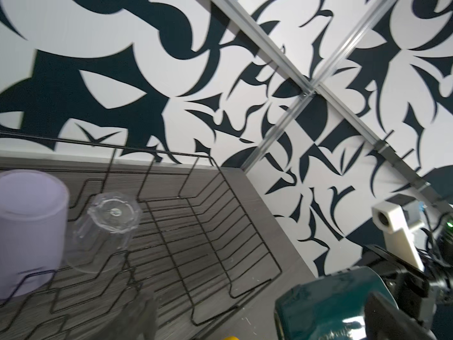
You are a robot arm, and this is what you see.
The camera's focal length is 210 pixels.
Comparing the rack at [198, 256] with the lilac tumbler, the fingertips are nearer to the lilac tumbler.
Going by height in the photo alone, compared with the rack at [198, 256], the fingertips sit lower.
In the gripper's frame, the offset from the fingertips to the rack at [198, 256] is 13.4 cm left, 27.3 cm down and 31.0 cm forward.
